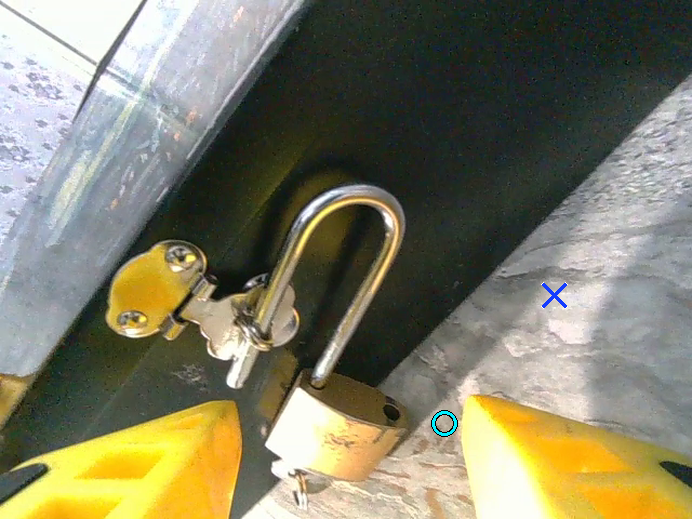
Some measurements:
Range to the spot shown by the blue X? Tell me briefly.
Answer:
It's about 0.11 m away.
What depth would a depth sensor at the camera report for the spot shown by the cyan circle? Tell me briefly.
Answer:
Roughly 0.11 m.
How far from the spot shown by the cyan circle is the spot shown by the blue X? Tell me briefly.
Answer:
That's roughly 0.04 m.
